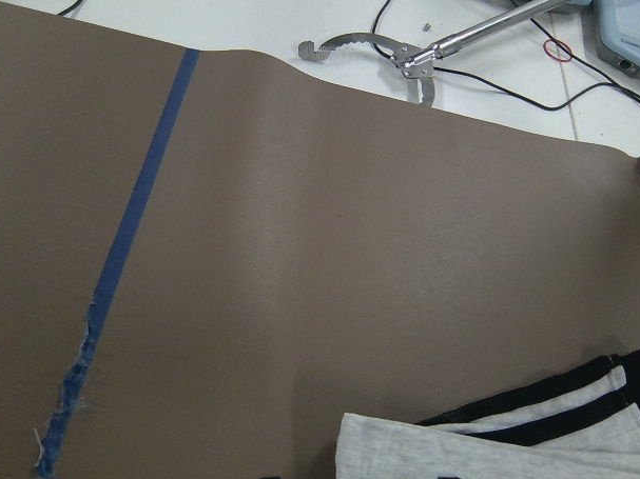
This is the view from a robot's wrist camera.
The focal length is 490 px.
Could you figure out which of the spot at pixel x=588, y=32 and the spot at pixel x=117, y=386 is farther away? Use a full sentence. -> Of the spot at pixel x=588, y=32 and the spot at pixel x=117, y=386, the camera is farther from the spot at pixel x=588, y=32.
Report the depth value at the spot at pixel x=66, y=388. Use a full sentence. -> The range from the camera to the spot at pixel x=66, y=388 is 0.234 m.
ok so the spot at pixel x=74, y=439 and the spot at pixel x=135, y=203, which one is further away from the camera in this shot
Use a full sentence. -> Looking at the spot at pixel x=74, y=439 and the spot at pixel x=135, y=203, the one further back is the spot at pixel x=135, y=203.
How far is the spot at pixel x=58, y=72 from me, looking through this camera? Tell me briefly. -> The depth of the spot at pixel x=58, y=72 is 0.324 m.
What's the range from the camera to the spot at pixel x=216, y=413? Use a full sentence. -> The z-distance from the camera to the spot at pixel x=216, y=413 is 0.243 m.
